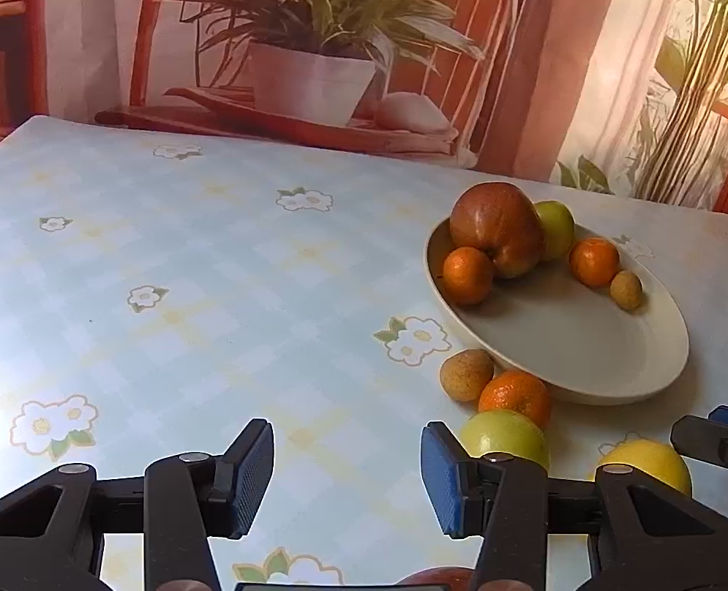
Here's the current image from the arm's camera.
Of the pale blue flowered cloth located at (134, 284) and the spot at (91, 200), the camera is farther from the spot at (91, 200).
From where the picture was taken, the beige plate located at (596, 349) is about 342 mm away.
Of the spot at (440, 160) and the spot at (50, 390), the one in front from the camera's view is the spot at (50, 390).
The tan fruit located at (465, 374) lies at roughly 278 mm from the camera.
